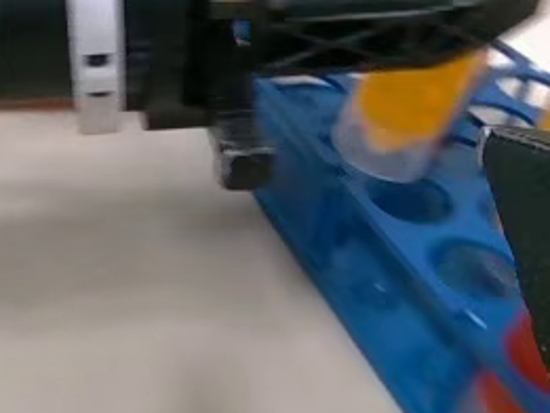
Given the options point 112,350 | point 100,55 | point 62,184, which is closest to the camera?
point 100,55

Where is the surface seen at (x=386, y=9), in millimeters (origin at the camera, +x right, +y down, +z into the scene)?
(25, -44, 190)

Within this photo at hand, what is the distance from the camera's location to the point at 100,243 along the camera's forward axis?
271 millimetres

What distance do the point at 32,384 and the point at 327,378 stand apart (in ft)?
0.275

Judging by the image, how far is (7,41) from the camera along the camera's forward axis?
17.9 cm

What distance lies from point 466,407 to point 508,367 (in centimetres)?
2.4

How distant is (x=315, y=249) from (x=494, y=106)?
0.312 feet

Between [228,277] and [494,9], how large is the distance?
117mm

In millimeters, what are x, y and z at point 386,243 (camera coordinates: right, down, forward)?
(31, 10, 246)

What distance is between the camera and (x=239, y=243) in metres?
0.286

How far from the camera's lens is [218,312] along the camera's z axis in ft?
0.845

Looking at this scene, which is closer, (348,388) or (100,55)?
(100,55)

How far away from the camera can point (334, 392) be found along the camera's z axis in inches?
9.57

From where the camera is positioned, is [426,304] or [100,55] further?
[426,304]

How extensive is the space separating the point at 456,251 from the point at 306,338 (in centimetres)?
5.0

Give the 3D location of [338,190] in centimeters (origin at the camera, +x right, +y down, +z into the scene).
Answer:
(1.9, -0.5, 26.2)

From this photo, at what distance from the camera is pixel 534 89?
13.84 inches

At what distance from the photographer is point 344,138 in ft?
0.848

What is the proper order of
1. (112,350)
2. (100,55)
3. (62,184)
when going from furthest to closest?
1. (62,184)
2. (112,350)
3. (100,55)

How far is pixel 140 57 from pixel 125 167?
129 millimetres

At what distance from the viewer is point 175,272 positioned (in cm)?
26.7

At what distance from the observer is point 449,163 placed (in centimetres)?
27.7
